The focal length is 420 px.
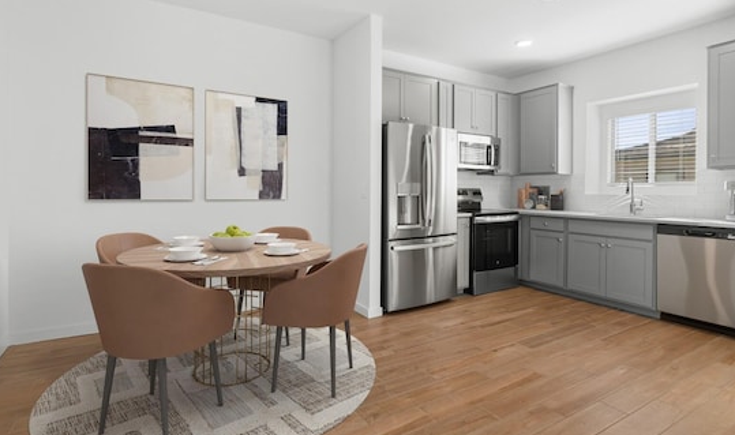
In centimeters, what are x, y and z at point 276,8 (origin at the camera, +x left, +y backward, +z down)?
(81, -380, -186)

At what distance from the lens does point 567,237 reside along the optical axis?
4736 millimetres

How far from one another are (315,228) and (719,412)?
344 centimetres

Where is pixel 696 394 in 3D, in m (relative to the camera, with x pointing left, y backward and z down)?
(-1.93, -2.48, 1.04)

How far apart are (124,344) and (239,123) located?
2.57 m

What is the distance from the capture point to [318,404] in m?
2.32

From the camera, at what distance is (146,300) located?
187 cm

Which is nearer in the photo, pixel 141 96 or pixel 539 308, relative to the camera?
pixel 141 96

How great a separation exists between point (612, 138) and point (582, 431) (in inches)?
162

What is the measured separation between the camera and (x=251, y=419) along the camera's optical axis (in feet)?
7.09

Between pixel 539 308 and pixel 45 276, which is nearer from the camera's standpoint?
pixel 45 276

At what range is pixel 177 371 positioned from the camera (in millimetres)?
2731

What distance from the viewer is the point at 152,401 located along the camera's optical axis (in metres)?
2.34

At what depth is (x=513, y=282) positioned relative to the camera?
525 cm

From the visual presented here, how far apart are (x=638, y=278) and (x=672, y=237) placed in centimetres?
50

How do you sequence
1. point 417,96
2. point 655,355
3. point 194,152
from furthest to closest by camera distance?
1. point 417,96
2. point 194,152
3. point 655,355

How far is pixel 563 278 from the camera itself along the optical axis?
4.78 meters

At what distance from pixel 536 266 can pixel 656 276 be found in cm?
132

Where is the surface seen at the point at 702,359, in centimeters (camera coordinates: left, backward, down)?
(-239, -302, 101)

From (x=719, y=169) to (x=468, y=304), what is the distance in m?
2.60

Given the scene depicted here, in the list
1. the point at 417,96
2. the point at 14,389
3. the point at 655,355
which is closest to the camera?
the point at 14,389

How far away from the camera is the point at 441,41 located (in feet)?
15.4

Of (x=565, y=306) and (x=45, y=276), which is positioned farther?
(x=565, y=306)
